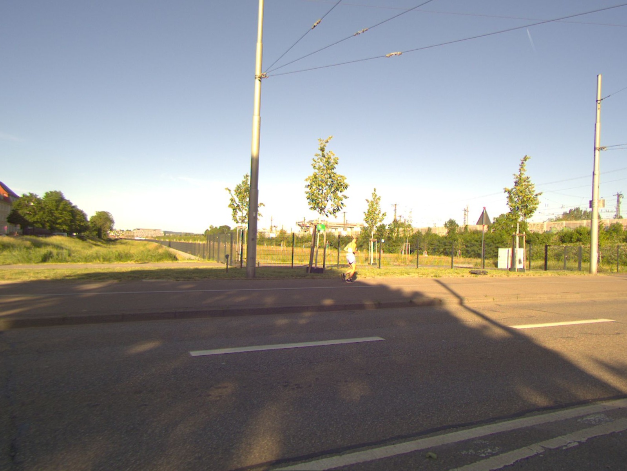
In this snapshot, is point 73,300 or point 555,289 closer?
point 73,300

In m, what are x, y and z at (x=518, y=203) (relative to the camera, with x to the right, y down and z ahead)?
(10.86, -1.66, 20.77)

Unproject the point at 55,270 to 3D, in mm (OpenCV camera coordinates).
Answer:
(-7404, 963, 10858)

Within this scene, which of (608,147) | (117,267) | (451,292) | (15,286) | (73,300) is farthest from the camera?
(608,147)

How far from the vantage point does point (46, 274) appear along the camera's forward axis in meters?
10.3

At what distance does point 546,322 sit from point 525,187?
50.9 ft

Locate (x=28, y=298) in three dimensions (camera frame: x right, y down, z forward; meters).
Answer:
(-5.54, 1.18, 7.36)

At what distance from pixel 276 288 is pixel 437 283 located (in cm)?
574

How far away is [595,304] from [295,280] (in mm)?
8369

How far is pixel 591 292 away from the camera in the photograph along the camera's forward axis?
1363 cm

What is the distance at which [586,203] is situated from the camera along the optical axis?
843 inches

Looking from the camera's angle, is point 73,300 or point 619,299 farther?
point 619,299

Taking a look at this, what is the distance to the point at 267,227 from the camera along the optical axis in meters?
18.4

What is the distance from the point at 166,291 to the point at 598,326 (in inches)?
349

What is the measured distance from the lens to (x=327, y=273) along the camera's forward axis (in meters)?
14.2

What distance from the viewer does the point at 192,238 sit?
32.9 m

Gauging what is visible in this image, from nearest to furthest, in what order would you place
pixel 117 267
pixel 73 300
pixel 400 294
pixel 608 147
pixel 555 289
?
1. pixel 73 300
2. pixel 400 294
3. pixel 117 267
4. pixel 555 289
5. pixel 608 147

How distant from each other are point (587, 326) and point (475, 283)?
611 centimetres

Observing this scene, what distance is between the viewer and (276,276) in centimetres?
1260

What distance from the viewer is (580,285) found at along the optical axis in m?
14.6

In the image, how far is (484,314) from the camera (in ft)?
27.7

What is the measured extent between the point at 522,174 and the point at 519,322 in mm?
16129

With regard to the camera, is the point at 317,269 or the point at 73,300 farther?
the point at 317,269
